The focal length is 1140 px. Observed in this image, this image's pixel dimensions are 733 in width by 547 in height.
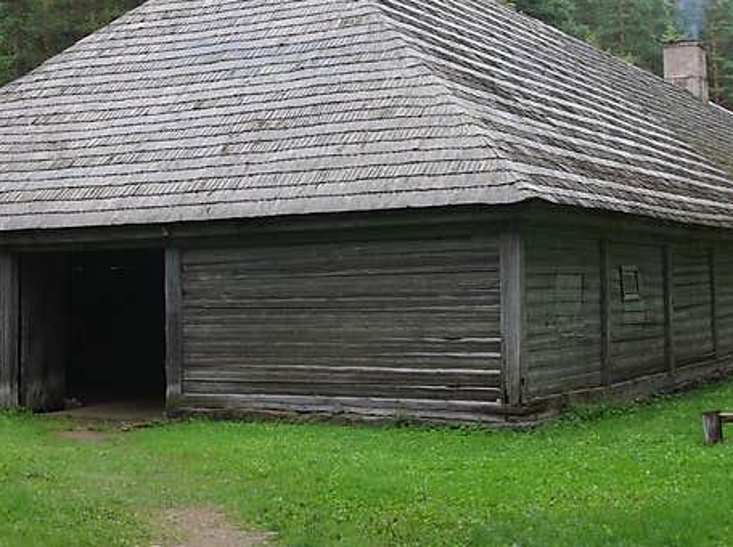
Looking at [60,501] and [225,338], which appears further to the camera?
[225,338]

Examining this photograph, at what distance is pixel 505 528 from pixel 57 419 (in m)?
9.01

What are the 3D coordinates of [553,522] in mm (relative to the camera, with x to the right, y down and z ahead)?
(1348, 1789, 8377)

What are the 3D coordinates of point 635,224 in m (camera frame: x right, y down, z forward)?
(3.69, -0.68, 15.80)

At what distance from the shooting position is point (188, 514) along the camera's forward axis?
30.0 feet

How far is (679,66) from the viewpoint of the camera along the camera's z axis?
37.2 meters

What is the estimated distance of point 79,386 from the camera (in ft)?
65.1

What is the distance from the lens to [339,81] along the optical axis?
15676mm

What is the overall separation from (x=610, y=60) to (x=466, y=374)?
1854cm

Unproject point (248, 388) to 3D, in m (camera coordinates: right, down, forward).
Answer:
(-1.52, 1.47, 14.69)

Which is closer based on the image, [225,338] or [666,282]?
[225,338]

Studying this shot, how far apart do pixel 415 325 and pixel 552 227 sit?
2091mm

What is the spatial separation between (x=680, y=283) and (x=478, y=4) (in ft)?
25.5

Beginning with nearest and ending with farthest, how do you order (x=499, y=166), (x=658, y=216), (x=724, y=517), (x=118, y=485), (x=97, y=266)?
(x=724, y=517) → (x=118, y=485) → (x=499, y=166) → (x=658, y=216) → (x=97, y=266)

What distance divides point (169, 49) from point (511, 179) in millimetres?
7835

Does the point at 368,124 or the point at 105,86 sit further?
the point at 105,86

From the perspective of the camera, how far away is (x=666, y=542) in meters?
7.86

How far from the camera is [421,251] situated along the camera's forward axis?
45.0ft

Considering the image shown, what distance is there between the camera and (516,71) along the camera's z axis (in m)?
18.5

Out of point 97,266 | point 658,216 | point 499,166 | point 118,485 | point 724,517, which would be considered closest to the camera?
point 724,517

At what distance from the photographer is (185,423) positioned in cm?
1458

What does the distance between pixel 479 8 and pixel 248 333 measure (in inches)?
412

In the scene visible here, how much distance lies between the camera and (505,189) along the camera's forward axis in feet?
41.8
